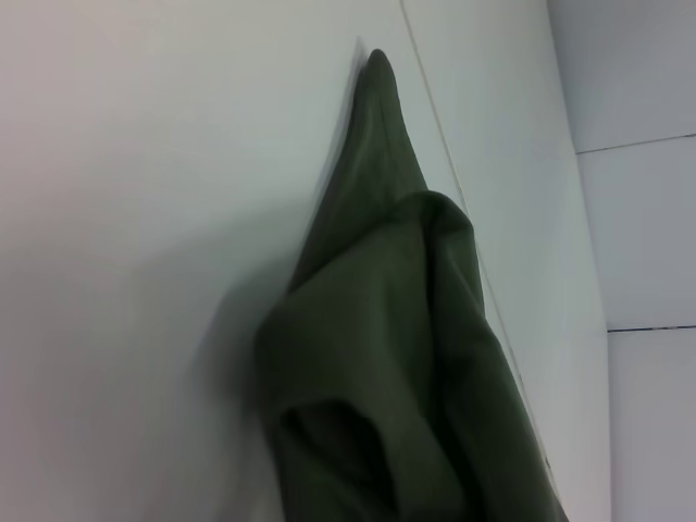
- camera to the spot at column 231, row 243 distance pls
Round it.
- Approx. 18 centimeters.
- How much is the distance from the spot at column 692, row 278 to the spot at column 312, row 78? Round it.
- Approx. 104 centimeters.
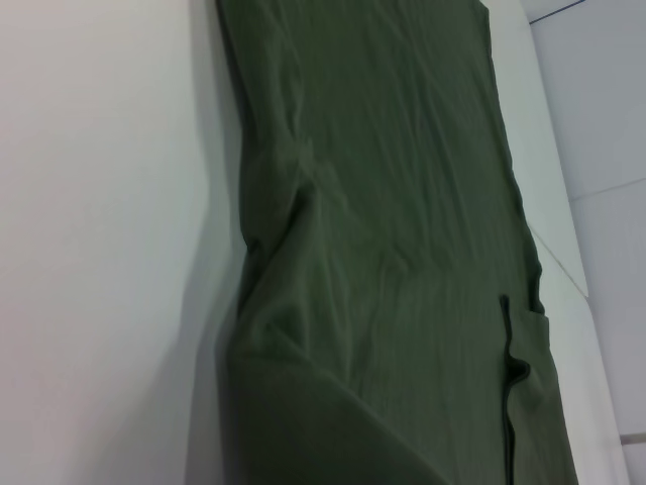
- camera to the bench near column 101, row 201 distance pls
Round it.
- Approx. 18 centimeters.
- How much is the distance from the shirt near column 393, row 253 to the spot at column 288, row 382? Round it.
- Approx. 16 centimeters.
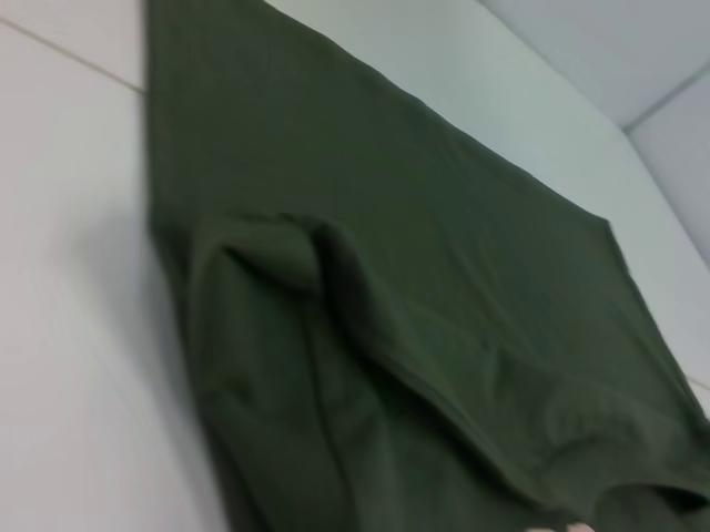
- camera to the shirt near column 422, row 278 distance pls
Round it.
- Approx. 39 centimeters.
- How much is the distance from the shirt near column 422, row 278 to the spot at column 124, row 64? Round it.
- Approx. 19 centimeters.
